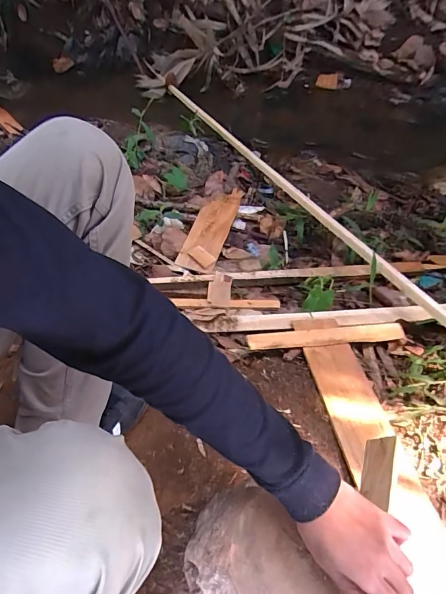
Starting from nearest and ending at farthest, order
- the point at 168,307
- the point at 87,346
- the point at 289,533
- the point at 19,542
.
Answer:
the point at 19,542
the point at 87,346
the point at 168,307
the point at 289,533

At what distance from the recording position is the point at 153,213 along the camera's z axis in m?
1.127

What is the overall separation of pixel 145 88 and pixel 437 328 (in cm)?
149.5

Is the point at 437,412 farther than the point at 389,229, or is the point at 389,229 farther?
the point at 389,229

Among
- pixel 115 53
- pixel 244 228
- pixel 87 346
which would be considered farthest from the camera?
pixel 115 53

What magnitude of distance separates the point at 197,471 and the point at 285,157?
124.7cm

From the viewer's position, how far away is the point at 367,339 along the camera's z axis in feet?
2.896

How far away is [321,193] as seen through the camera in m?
1.341

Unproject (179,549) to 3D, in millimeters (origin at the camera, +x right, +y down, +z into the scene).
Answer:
(-64, 370, 553)

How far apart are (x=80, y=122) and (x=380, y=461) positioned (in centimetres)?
50.8

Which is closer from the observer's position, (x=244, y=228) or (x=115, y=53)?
(x=244, y=228)

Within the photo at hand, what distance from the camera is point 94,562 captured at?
21.1cm

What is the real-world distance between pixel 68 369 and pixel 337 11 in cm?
191.4

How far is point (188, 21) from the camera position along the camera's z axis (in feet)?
5.596

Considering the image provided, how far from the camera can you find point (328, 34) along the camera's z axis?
1.817 meters

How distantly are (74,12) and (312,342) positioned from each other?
6.337 ft

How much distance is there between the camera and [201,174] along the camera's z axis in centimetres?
124.7

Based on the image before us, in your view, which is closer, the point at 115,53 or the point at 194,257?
the point at 194,257

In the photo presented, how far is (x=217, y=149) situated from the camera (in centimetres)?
132.8

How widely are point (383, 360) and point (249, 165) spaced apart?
0.753 m

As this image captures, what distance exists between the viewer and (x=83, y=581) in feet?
0.697

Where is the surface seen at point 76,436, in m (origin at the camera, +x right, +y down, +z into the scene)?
(-0.097, 0.092, 0.248)

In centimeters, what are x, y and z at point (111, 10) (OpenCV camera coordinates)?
(-52.9, -133.7, 187.8)
